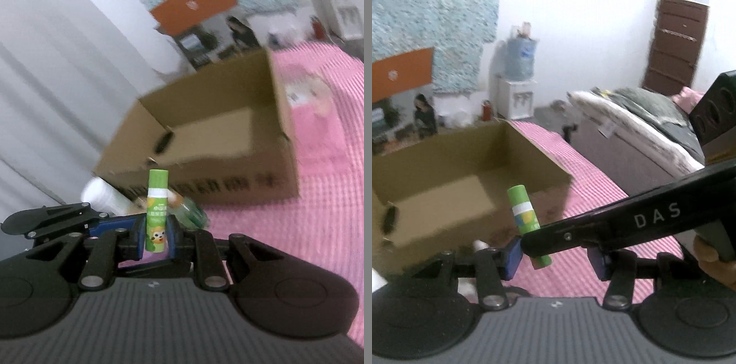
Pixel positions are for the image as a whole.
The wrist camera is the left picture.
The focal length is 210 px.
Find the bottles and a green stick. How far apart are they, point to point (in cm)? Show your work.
Bottles: at (187, 213), depth ~ 26.0 cm
Green stick: at (157, 215), depth ~ 11.6 cm
Gap in the image plane ~ 4.7 cm
Depth gap = 26.0 - 11.6 = 14.4 cm
Distance = sqrt(gap in the image plane**2 + depth gap**2) = sqrt(4.7**2 + 14.4**2) = 15.1 cm
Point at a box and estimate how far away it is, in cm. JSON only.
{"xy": [220, 157], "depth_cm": 19.1}
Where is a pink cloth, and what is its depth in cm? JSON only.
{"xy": [333, 224], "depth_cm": 16.3}
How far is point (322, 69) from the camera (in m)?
0.278
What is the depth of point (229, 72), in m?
0.317
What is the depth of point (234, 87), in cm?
33.9
